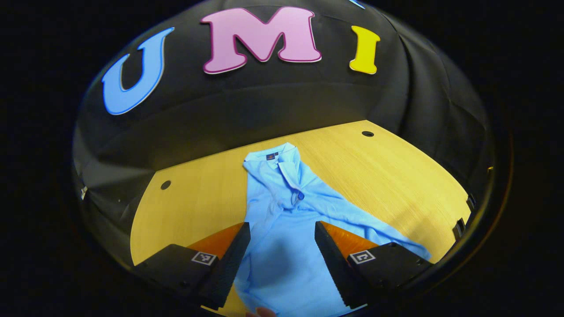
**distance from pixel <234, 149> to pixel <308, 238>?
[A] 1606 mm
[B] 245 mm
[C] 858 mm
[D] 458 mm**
[D] 458 mm

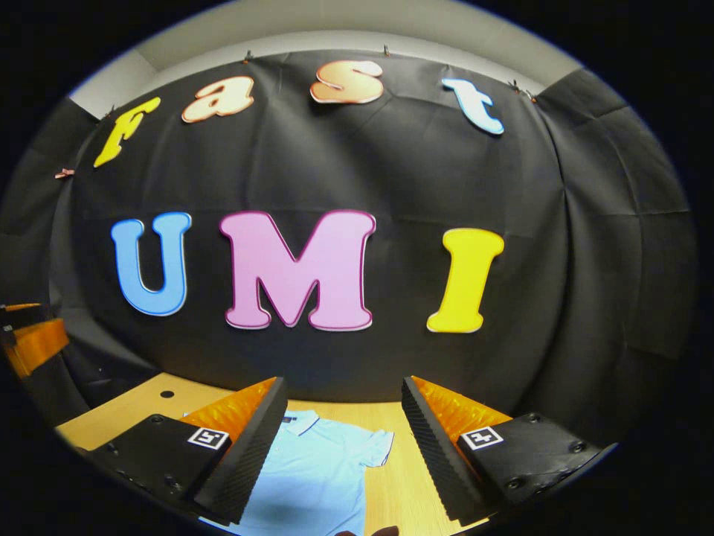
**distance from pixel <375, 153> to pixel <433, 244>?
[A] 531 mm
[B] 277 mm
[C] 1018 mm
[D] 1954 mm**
[B] 277 mm

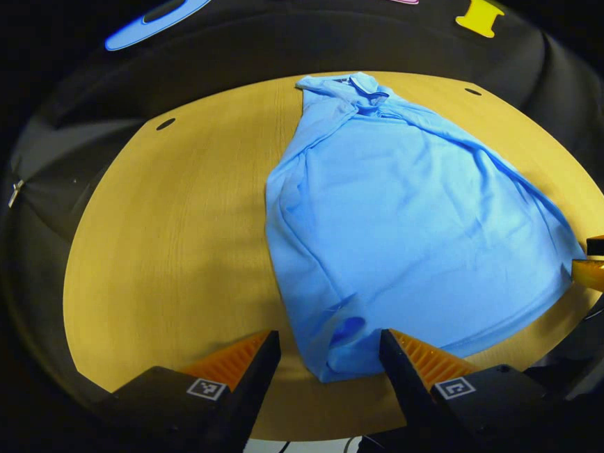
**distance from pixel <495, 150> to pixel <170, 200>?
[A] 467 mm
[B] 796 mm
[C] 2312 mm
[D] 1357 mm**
[A] 467 mm

